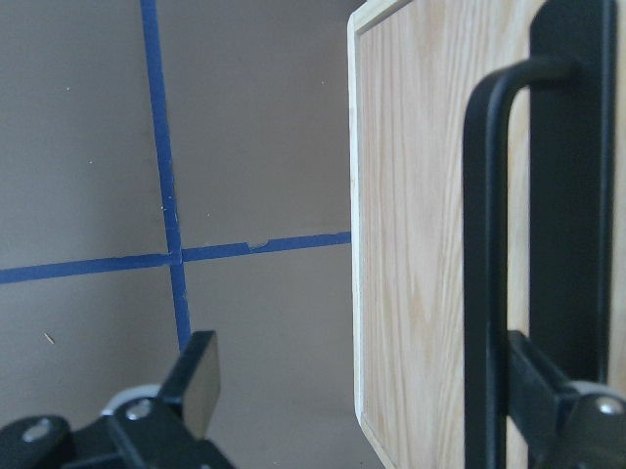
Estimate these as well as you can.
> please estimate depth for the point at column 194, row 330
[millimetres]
I'd say 349 mm.
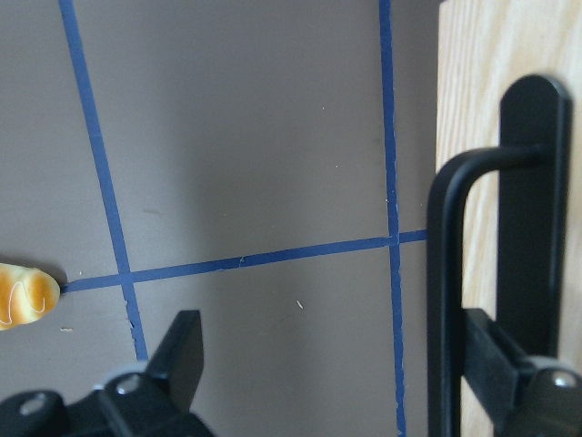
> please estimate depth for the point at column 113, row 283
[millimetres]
I'd say 360 mm.
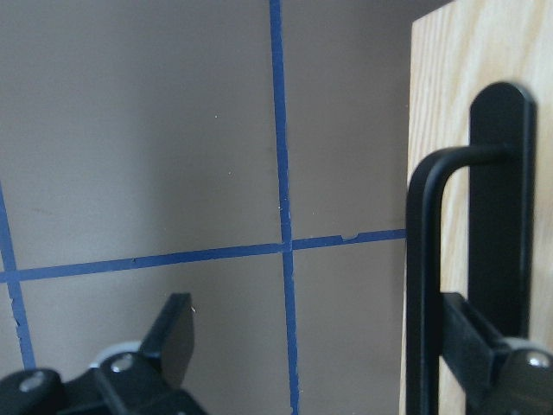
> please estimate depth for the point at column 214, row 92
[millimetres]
I'd say 339 mm.
